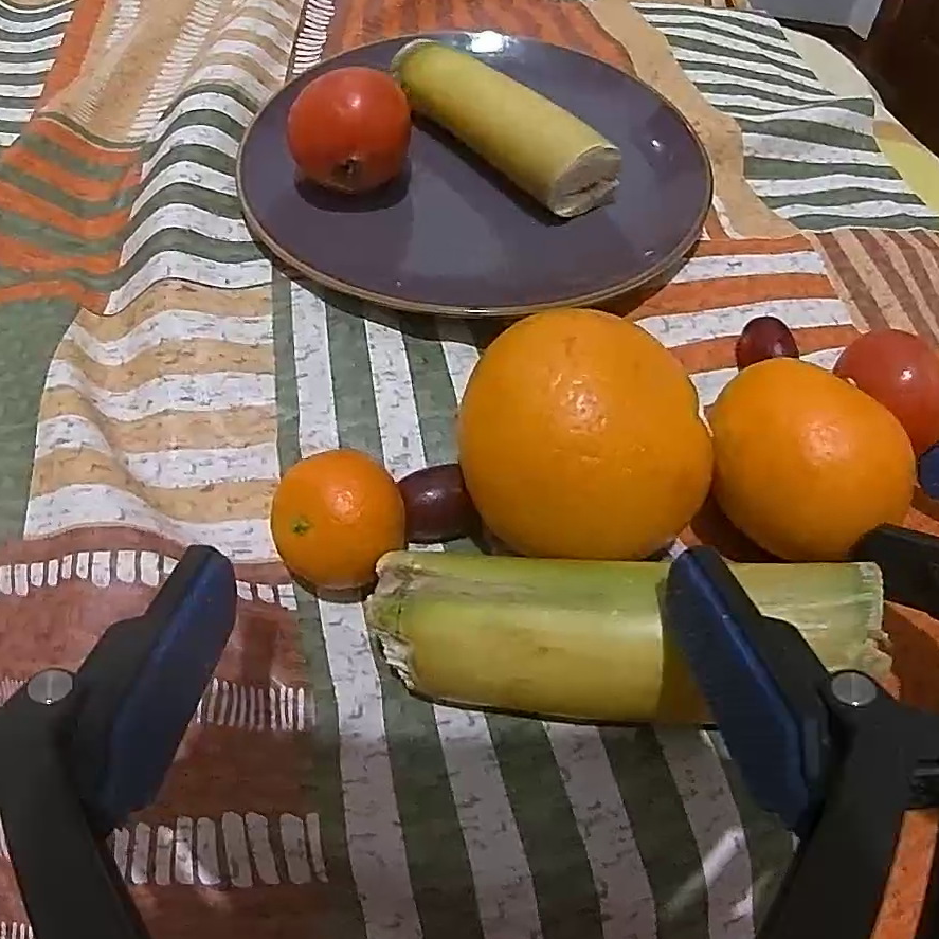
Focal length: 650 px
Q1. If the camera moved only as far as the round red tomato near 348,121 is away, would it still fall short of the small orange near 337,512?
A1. no

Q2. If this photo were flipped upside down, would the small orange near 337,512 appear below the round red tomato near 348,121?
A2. no

